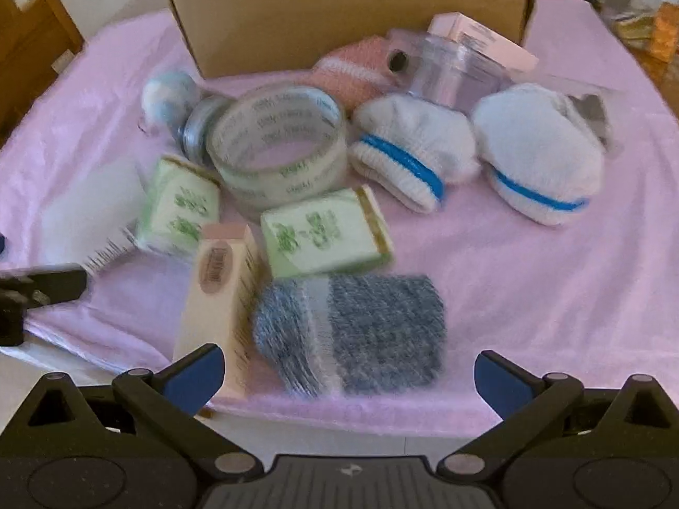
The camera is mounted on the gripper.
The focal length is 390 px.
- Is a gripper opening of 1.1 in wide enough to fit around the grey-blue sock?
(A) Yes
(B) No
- (B) No
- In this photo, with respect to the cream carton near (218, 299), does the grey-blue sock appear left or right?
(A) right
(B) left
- (A) right
